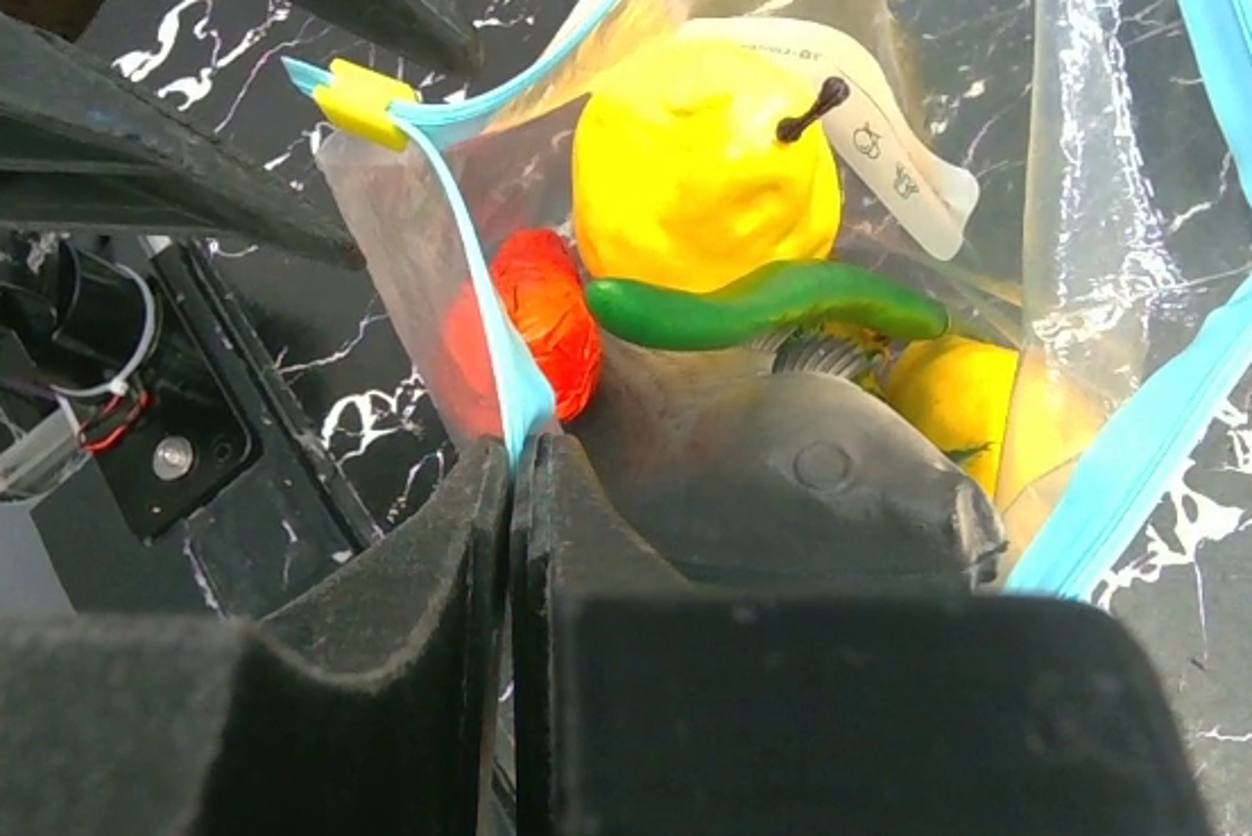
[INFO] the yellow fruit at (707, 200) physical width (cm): 5.3
